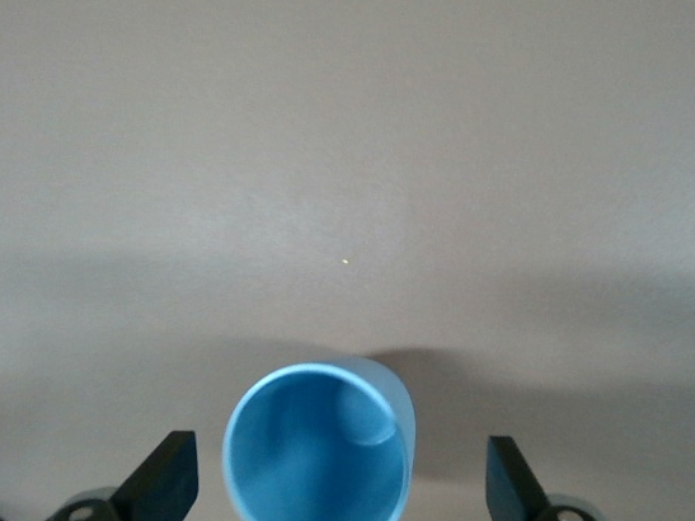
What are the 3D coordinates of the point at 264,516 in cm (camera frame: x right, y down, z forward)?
(-3.4, 10.6, 20.2)

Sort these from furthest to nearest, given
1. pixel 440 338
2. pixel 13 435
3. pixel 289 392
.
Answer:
pixel 13 435, pixel 440 338, pixel 289 392

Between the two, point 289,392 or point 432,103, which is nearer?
point 289,392

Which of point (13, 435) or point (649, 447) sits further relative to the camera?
point (13, 435)

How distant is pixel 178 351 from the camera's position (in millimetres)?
327

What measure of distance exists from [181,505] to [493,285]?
0.203 m

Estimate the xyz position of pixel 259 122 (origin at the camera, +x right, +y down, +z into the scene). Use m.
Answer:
(-0.055, -0.086, 0.315)

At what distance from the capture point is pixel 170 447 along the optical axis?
0.138 metres

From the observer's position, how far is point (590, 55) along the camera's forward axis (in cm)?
27.2

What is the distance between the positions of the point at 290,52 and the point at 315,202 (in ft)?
0.309

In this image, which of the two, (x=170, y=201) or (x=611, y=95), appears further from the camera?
(x=170, y=201)

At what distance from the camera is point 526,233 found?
0.917 feet

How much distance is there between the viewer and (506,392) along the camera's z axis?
28.2 cm

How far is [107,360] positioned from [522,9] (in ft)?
1.124

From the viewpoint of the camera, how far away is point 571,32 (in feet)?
0.900

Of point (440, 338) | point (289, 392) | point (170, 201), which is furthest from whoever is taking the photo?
point (170, 201)

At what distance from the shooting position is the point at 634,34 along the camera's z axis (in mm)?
267

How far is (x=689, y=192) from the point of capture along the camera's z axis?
0.261 m

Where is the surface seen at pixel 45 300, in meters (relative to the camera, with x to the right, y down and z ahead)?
(-0.209, 0.028, 0.349)

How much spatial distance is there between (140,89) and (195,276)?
128 mm

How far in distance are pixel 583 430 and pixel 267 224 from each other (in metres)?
0.225

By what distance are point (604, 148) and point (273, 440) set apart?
0.238m

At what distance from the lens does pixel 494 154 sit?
0.283 meters
